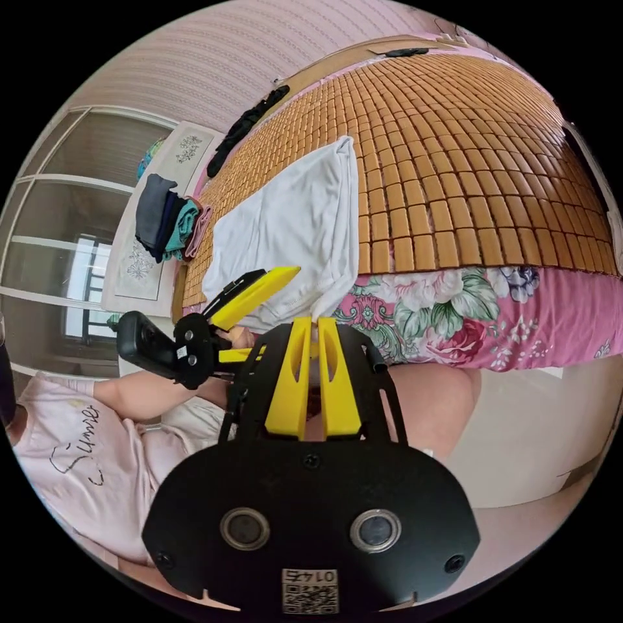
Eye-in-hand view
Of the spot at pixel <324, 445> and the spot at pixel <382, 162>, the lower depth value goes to the spot at pixel <324, 445>.
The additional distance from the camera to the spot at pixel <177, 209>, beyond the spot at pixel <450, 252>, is 43.2 cm.
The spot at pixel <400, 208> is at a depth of 18.6 cm.
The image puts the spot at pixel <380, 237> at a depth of 20.0 cm.
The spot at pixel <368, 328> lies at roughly 21.2 cm from the camera.
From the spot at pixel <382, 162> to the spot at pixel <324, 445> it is 32.4 cm.
